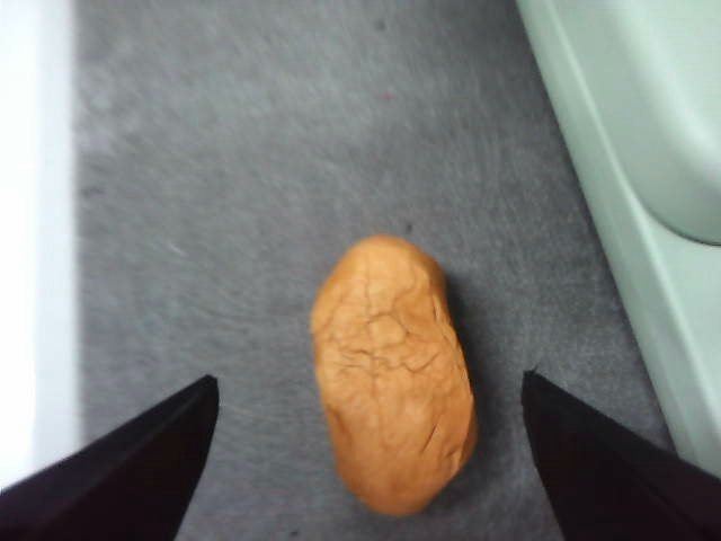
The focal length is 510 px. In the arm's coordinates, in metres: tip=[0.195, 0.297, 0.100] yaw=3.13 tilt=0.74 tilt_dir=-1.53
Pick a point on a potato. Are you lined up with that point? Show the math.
Potato: pixel (391, 374)
Spot straight below the gripper: (376, 405)
Error right in the picture ≈ 0.005 m
Error up in the picture ≈ 0.009 m
Picture right, in the arm's axes = (cos(yaw), sin(yaw)) = (cos(3.13), sin(3.13)) = (-1.000, 0.012)
Picture up, in the arm's axes = (-sin(yaw), cos(yaw)) = (-0.012, -1.000)
Move = error right · picture right + error up · picture up = 0.005 · (-1.000, 0.012) + 0.009 · (-0.012, -1.000) = (-0.005, -0.009) m
New position = tip + move = (0.195, 0.297) + (-0.005, -0.009) = (0.190, 0.288) m
Length of the move = √((-0.005)² + (-0.009)²) = 0.010 m
Lined up (within 0.02 m)? 0.010 < 0.02, so yes
